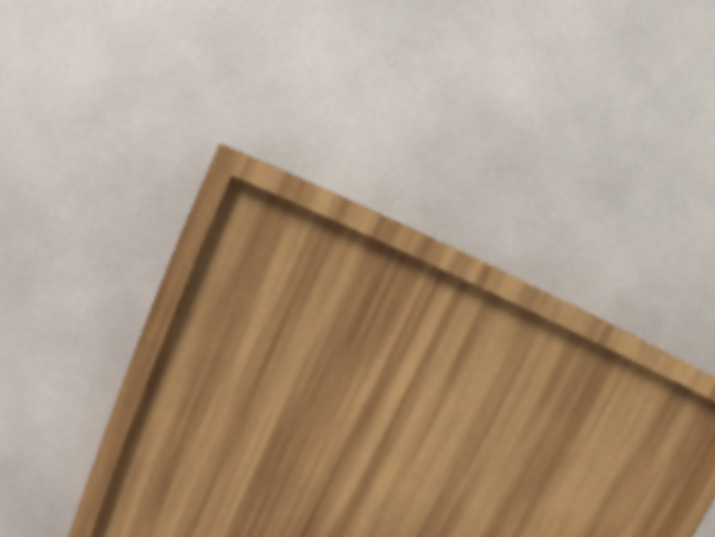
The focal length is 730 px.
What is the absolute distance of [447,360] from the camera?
0.641 ft

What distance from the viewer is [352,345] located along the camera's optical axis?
19.3cm

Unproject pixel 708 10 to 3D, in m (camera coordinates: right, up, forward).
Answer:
(0.104, 0.077, 0.189)

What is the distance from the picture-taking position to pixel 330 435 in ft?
0.645

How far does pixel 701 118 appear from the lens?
0.634ft

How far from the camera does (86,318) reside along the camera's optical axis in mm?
191

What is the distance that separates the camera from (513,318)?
0.639ft

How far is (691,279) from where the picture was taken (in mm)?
200

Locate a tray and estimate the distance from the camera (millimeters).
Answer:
(374,474), 199 millimeters

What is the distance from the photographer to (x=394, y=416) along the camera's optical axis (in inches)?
7.75
